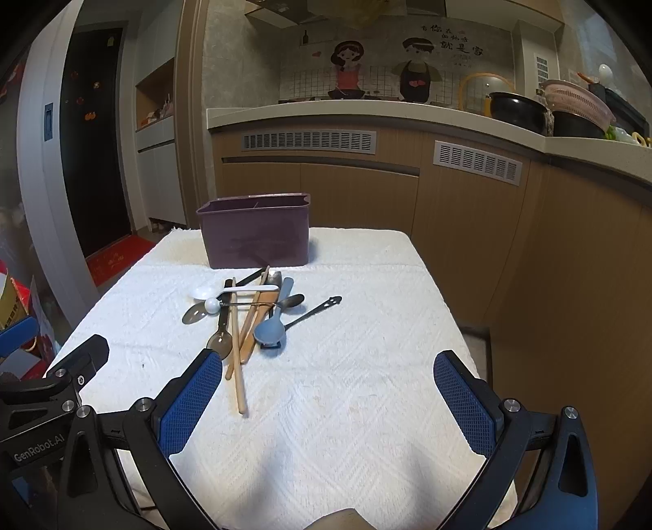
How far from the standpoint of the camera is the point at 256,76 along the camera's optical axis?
41.77 inches

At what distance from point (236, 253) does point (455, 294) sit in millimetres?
804

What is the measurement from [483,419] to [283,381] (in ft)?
0.687

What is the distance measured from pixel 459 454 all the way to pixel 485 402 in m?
0.165

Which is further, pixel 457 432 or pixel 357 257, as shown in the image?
pixel 357 257

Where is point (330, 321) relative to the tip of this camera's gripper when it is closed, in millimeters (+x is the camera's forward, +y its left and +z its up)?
(187, -3, -21)

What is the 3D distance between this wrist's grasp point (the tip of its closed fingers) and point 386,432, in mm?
130

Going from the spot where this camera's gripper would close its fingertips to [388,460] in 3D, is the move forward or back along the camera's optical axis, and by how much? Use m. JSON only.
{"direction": "forward", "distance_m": 0.036}

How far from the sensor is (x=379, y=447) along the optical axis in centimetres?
17.7

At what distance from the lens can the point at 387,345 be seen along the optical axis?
11.09 inches

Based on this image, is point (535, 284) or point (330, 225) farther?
point (330, 225)

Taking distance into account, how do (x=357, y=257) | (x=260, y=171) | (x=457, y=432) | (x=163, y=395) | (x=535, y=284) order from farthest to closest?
(x=260, y=171) > (x=535, y=284) > (x=357, y=257) > (x=457, y=432) > (x=163, y=395)

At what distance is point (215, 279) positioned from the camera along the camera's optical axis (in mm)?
388

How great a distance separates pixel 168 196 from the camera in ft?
5.291

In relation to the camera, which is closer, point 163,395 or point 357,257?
point 163,395

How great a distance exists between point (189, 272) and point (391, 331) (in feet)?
1.152

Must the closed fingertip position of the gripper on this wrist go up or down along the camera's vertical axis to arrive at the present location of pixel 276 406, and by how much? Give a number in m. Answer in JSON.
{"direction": "down", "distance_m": 0.086}

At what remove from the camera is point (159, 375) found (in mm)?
222

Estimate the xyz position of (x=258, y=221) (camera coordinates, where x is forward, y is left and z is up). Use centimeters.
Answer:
(37.6, 10.7, 8.6)

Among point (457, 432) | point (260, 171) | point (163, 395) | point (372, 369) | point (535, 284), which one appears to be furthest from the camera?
point (260, 171)

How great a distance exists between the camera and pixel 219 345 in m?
0.263

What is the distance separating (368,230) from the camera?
1.849 feet

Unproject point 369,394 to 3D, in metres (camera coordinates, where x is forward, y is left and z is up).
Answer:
(0.225, -0.042, -0.116)

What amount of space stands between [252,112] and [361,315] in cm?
93.2

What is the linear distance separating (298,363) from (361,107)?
0.761 m

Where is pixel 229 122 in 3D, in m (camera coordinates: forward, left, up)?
(0.883, 0.423, 0.670)

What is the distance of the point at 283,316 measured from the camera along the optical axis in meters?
0.321
